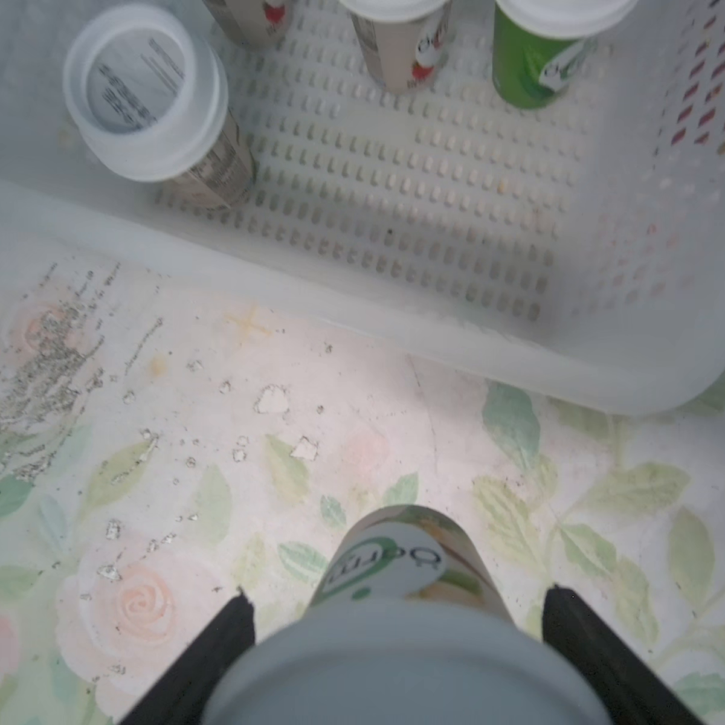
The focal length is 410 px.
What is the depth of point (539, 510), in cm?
23.9
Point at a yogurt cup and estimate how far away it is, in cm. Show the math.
Location: (145, 84)
Edge pixels: (82, 137), (228, 90)
Span in pixels = √((228 - 82)² + (137 - 90)²) = 153 px
Real span ≈ 6.7 cm
Depth = focal length × real span / span in pixels = 410 × 6.7 / 153 = 18.0 cm
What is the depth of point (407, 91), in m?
0.254
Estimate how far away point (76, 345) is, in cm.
26.7
